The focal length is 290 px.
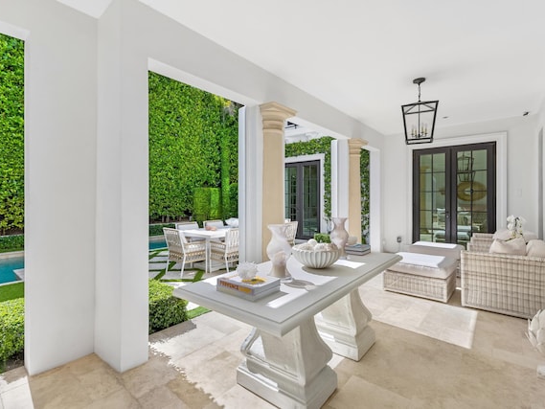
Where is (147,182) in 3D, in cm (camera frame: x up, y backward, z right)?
(17, -217, -94)

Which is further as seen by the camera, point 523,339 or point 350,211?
point 350,211

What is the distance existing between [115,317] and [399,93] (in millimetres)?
4248

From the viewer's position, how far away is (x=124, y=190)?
2.02 m

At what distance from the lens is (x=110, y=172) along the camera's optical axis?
210 centimetres

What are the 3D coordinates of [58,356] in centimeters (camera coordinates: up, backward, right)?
(-110, -207, -155)

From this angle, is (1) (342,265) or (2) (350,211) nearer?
(1) (342,265)

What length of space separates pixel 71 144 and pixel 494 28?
3566 millimetres

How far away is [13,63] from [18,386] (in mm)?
5916

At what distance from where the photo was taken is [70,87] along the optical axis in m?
2.11

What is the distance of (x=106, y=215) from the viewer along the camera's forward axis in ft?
7.03

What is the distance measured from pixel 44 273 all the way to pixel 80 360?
0.73 metres

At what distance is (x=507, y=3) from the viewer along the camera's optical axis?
7.32 feet

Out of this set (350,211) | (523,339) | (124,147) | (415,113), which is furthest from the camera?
(350,211)

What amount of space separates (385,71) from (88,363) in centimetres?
399

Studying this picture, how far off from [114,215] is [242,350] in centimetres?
130

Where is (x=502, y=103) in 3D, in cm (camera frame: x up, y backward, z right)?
(154, -463, 351)

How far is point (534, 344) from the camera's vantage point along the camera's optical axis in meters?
2.00

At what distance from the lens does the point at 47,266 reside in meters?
2.02

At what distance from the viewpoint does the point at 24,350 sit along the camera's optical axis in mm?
2095

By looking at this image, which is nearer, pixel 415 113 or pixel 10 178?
pixel 415 113

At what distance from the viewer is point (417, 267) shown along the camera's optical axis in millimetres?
3687

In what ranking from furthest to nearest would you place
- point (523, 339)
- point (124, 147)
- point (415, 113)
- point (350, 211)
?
point (350, 211)
point (415, 113)
point (523, 339)
point (124, 147)
